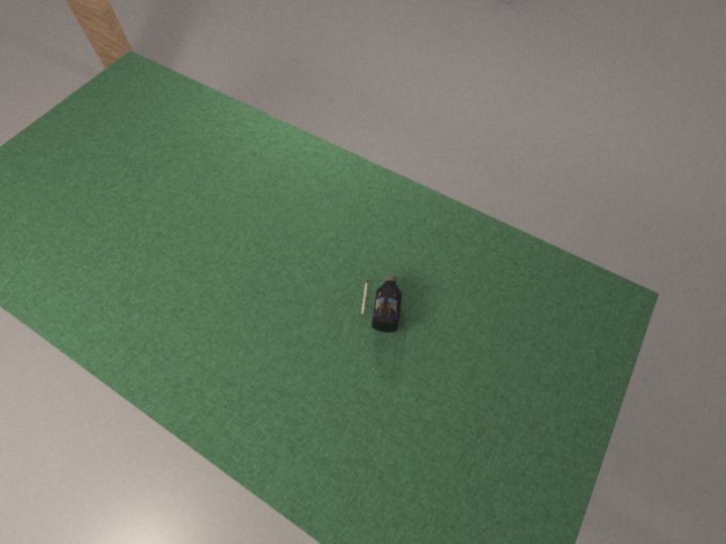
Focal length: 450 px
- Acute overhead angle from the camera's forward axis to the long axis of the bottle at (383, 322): 9°
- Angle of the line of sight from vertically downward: 29°
